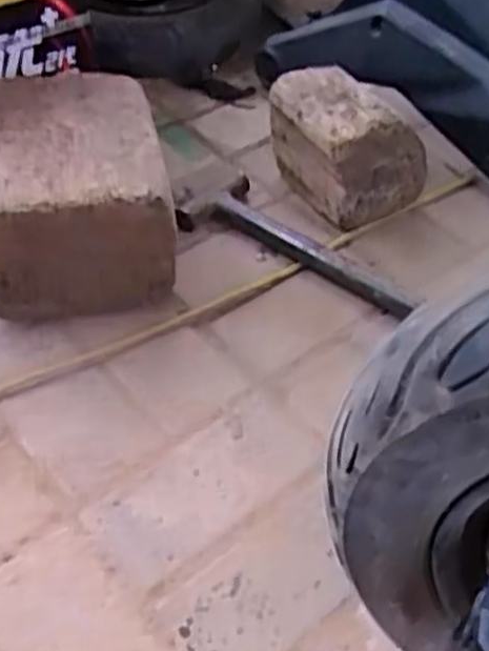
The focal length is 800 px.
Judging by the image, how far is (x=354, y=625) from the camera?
0.573 m

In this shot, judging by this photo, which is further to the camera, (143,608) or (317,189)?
(317,189)

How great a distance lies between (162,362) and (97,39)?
414 millimetres

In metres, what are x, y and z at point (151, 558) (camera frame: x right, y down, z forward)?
(-0.070, 0.177, 0.606)

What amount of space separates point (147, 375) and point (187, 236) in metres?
0.182

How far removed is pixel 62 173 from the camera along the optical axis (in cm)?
69.6

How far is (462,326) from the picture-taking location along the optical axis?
31.6cm

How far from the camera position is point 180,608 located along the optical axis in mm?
583

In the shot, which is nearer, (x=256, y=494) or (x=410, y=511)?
(x=410, y=511)

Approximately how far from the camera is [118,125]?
738 millimetres

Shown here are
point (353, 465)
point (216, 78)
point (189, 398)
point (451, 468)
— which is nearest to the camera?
point (451, 468)

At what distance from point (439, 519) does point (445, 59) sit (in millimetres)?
617

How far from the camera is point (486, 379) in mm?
303

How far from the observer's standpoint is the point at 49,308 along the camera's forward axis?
74.9 centimetres

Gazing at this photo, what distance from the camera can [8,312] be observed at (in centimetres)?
73.0

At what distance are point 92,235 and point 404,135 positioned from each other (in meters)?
0.322

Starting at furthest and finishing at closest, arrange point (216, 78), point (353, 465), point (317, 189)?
point (216, 78)
point (317, 189)
point (353, 465)

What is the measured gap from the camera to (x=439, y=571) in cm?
41.2

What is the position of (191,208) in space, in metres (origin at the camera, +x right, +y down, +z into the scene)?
(-0.055, -0.122, 0.839)

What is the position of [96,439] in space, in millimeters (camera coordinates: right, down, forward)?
(-125, 96, 679)

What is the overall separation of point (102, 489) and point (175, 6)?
64.7 cm

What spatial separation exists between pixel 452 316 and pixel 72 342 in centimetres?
47.7

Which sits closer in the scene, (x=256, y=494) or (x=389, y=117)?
(x=256, y=494)
